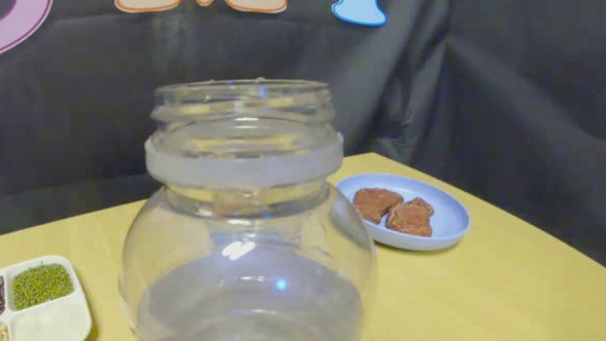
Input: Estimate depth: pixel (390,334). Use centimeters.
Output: ~24.0cm.
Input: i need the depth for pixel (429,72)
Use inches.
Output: ~35.6in.
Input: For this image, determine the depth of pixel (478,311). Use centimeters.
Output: ~27.1cm.
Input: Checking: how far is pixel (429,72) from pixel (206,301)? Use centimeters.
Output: ~100.3cm.
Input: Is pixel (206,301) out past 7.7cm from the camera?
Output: Nope.
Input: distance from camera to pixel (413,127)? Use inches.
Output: ~35.7in.
